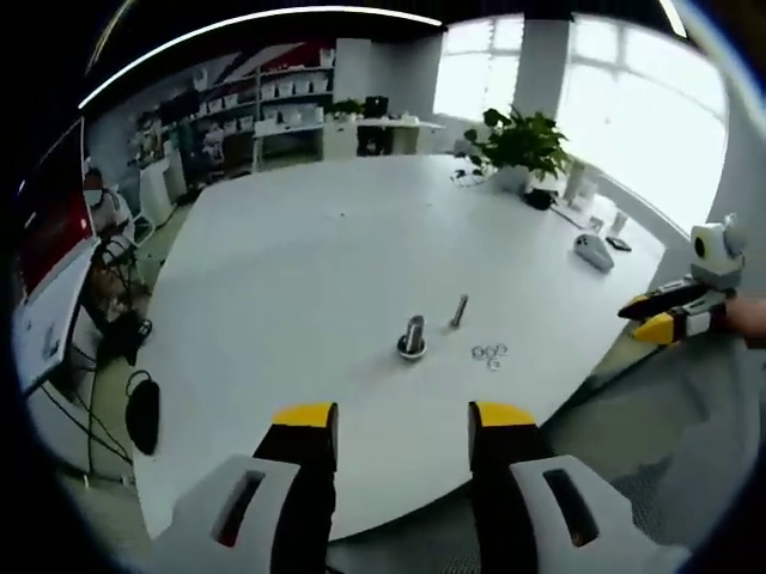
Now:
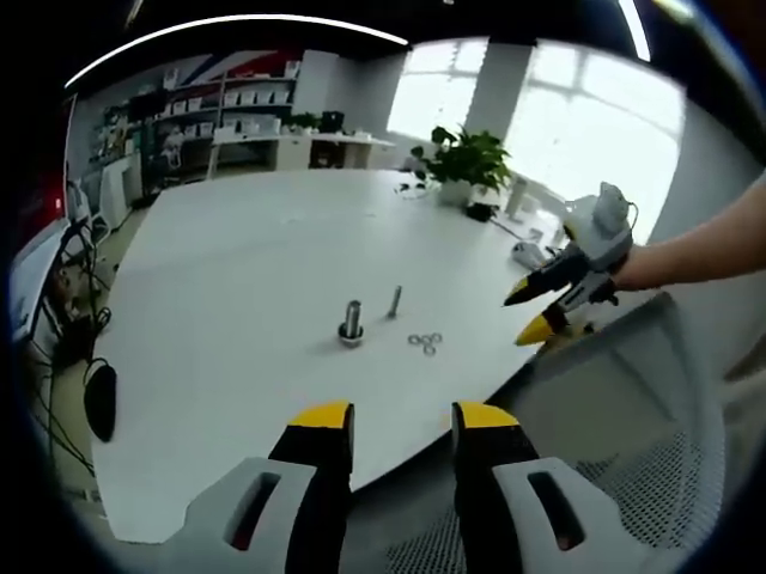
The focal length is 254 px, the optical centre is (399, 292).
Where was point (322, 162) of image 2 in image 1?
[371, 147]
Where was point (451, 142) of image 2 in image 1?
[505, 125]
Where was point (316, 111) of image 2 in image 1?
[359, 97]
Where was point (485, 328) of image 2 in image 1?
[550, 337]
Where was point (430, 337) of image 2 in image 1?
[494, 349]
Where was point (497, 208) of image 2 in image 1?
[556, 194]
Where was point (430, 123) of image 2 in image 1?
[477, 104]
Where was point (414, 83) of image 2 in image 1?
[455, 63]
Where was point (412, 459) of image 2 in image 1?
[466, 485]
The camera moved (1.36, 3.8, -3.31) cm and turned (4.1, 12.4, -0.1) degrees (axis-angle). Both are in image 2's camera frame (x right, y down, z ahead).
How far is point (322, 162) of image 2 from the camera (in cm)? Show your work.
Match in image 1: (371, 147)
Lens distortion: too large to triangulate
Depth by eye ≈ 332.7 cm
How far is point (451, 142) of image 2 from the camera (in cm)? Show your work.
Match in image 1: (505, 125)
Lens distortion: too large to triangulate
Depth by eye ≈ 91.8 cm
